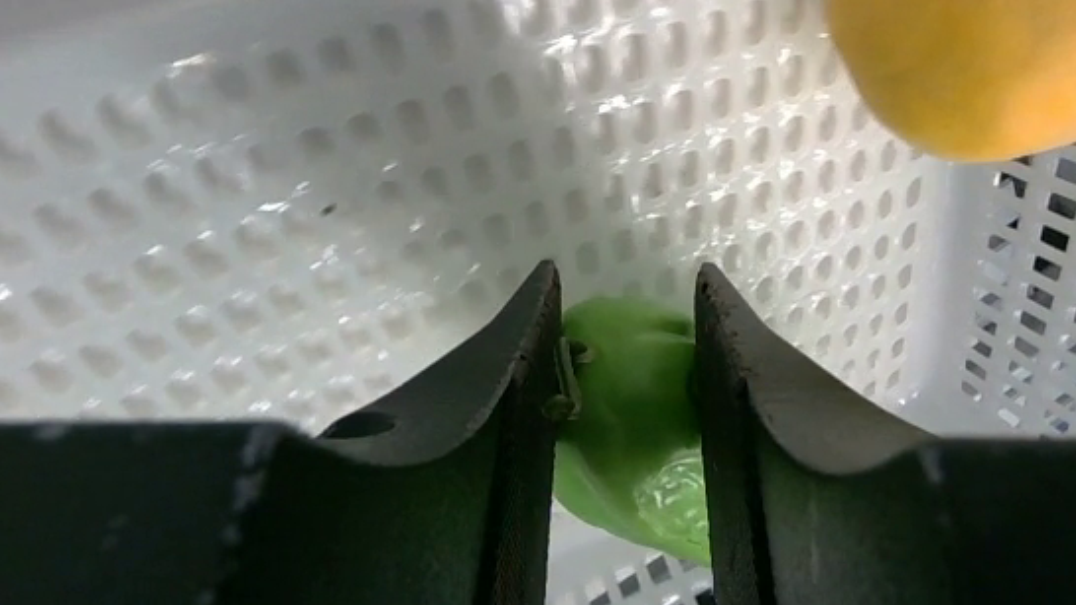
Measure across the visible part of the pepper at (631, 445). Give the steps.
Actual size ≈ 4.5 cm
Edge pixels: (631, 298), (631, 540)
Apparent size = 540 - 298 = 242 px
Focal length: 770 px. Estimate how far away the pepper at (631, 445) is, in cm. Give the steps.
Depth = focal length · actual size / apparent size = 770 · 4.5 / 242 = 14.3 cm
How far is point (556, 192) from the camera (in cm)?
17.6
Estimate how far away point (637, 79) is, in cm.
16.7
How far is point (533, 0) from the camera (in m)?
0.150
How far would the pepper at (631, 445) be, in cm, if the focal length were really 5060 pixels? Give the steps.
Depth = focal length · actual size / apparent size = 5060 · 4.5 / 242 = 94.1 cm
